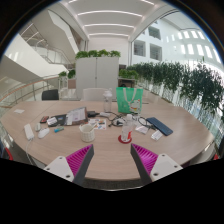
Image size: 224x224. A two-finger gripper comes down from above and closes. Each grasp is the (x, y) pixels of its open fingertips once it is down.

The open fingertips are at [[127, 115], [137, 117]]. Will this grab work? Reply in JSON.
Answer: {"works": false, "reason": "misses"}

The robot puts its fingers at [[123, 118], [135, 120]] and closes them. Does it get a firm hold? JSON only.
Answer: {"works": true}

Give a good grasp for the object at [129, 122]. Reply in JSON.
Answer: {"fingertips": [[123, 118], [134, 120]]}

